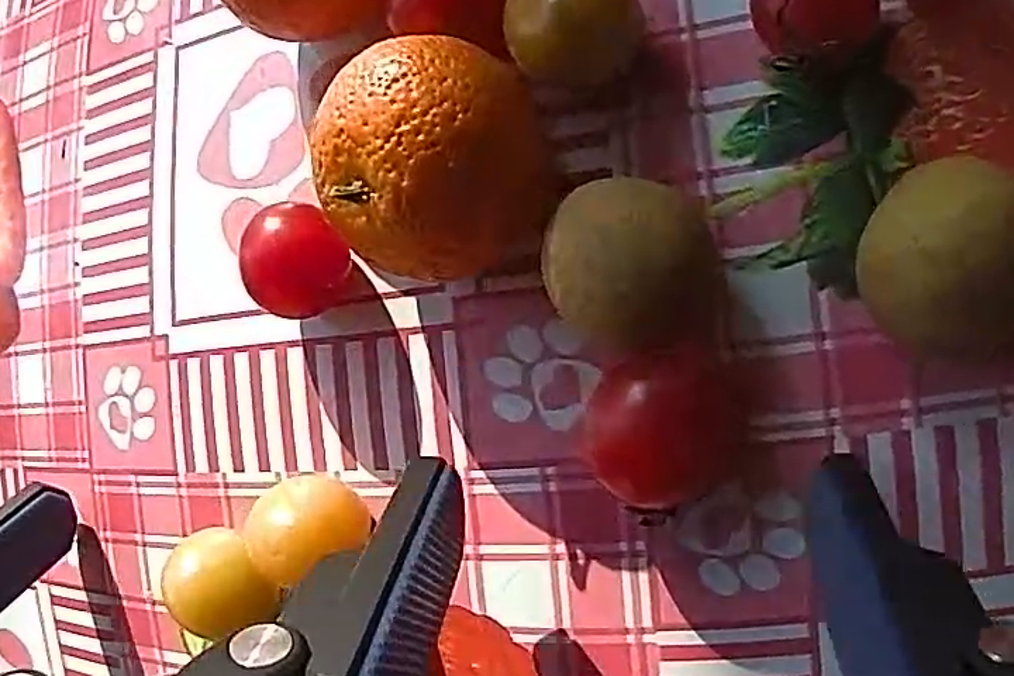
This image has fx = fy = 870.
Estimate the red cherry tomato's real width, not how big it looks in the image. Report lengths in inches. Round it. Roughly 1in.
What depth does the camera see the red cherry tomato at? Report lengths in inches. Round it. The depth is 5in.
